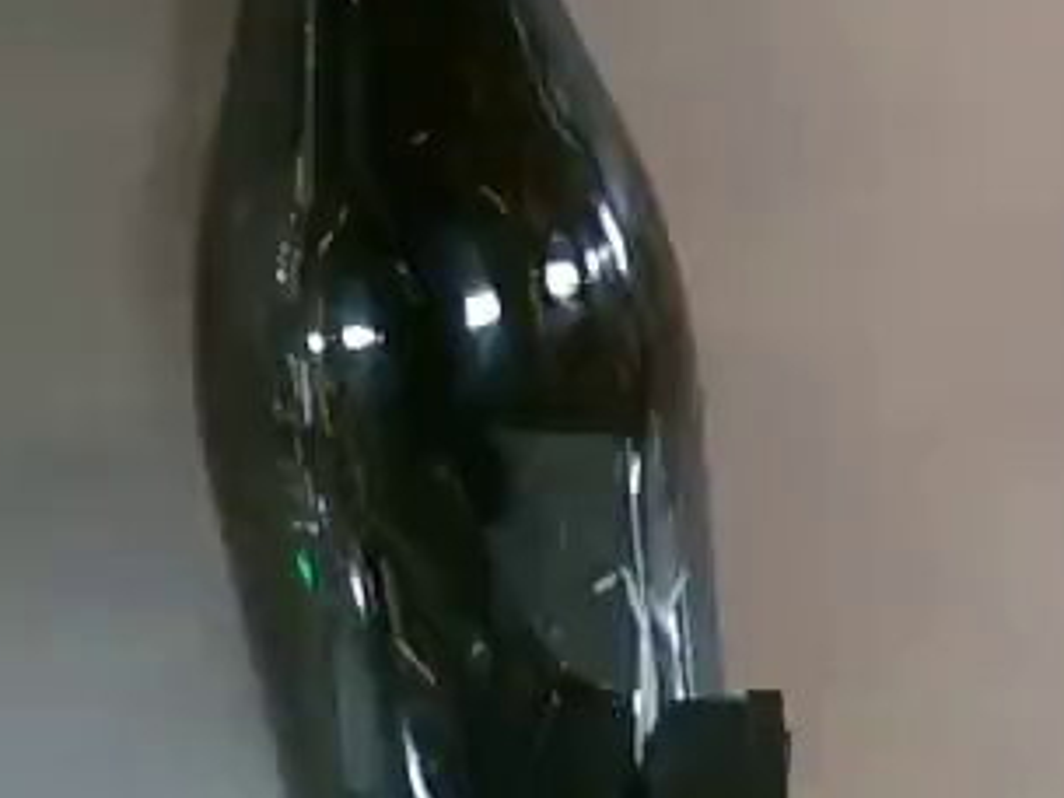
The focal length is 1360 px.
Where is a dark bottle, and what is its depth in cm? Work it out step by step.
Pixel: (449, 393)
Edge pixels: (207, 196), (621, 127)
Size in pixels = sqrt((621 - 207)**2 + (196 - 127)**2) = 420 px
True size ~ 6.6 cm
Distance = focal length * true size / size in pixels = 1360 * 6.6 / 420 = 21.4 cm
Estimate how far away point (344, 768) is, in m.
0.223
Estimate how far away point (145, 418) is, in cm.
25.9
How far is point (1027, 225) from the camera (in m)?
0.328
